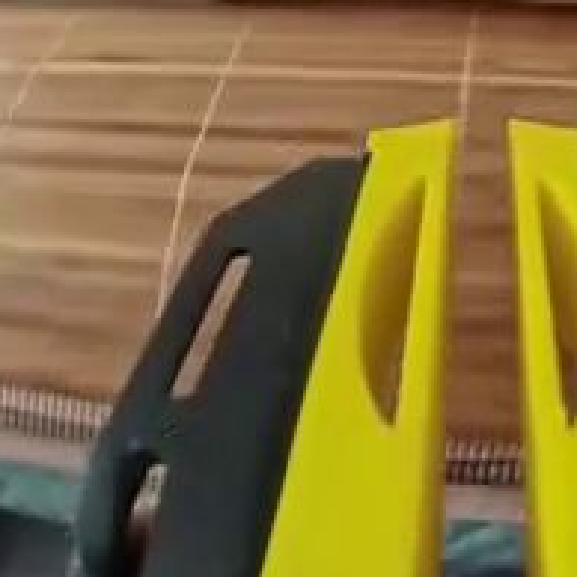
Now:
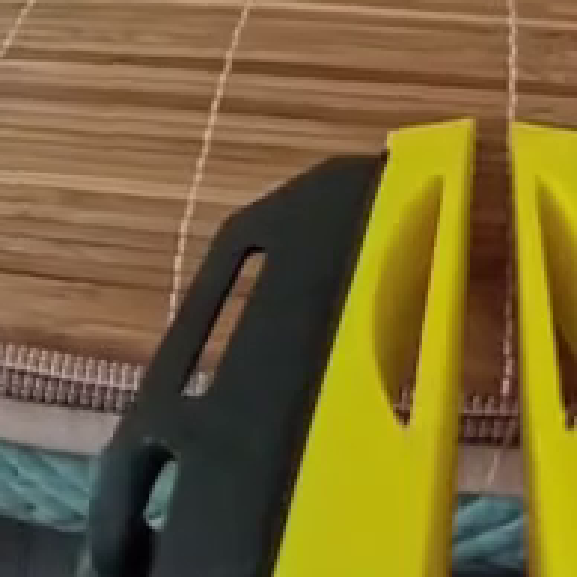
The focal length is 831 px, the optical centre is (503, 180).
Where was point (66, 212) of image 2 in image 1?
[69, 278]
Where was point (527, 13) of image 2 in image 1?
[485, 70]
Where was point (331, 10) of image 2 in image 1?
[300, 77]
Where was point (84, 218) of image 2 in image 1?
[84, 283]
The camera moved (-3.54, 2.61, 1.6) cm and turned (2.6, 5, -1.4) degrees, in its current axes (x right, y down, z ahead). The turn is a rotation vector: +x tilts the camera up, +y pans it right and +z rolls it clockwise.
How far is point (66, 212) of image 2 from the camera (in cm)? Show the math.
Match in image 1: (69, 278)
Lens distortion: too large to triangulate
Depth by eye ≈ 19.0 cm
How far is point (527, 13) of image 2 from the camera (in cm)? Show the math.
Match in image 1: (485, 70)
Lens distortion: small
With the camera's turn undone = (485, 70) rotated by (-2.6, -5, 1.4) degrees = (415, 106)
Disparity in x = 415 - 527 = -112 px
Pixels from centre = 415 - 503 = -88 px
Depth = (focal length × move right - pixels from centre × move ahead) / disparity = (831 × (-3.54) - (-88) × 1.6) / (-112) = (-2941.74 - (-140.8)) / (-112) = -2800.94 / (-112) = 25.0 cm
